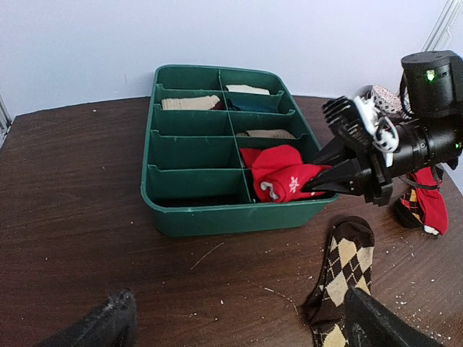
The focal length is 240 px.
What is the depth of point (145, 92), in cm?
47.5
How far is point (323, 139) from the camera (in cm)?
49.2
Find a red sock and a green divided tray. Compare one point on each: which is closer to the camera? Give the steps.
Red sock: at (278, 169), depth ≈ 27.0 cm
Green divided tray: at (198, 191), depth ≈ 32.0 cm
Comparison: 27.0 < 32.0
Closer: red sock
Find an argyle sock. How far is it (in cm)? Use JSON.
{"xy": [346, 269], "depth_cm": 30.4}
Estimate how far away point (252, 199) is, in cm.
29.8
